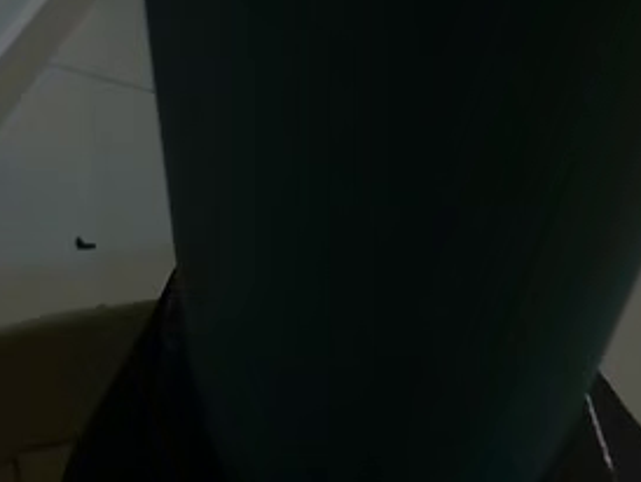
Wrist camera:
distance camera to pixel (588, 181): 54 mm
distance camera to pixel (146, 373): 74 mm
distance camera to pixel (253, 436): 63 mm
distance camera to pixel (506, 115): 50 mm
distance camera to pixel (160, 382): 73 mm
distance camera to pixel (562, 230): 56 mm
